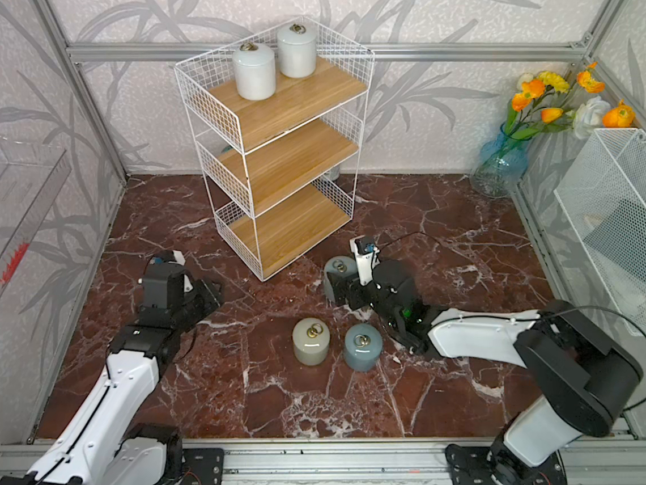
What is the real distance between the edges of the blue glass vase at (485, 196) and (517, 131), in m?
0.20
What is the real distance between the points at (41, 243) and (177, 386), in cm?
43.4
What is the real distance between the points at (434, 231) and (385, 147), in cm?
28.5
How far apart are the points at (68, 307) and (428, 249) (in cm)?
89.9
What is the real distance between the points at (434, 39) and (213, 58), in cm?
52.1
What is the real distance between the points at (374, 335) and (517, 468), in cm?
30.4
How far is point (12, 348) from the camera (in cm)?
81.5
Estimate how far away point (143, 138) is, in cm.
117.4
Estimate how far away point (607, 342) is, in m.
0.48
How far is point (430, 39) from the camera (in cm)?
96.9
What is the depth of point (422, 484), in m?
0.74
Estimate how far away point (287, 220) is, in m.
1.11
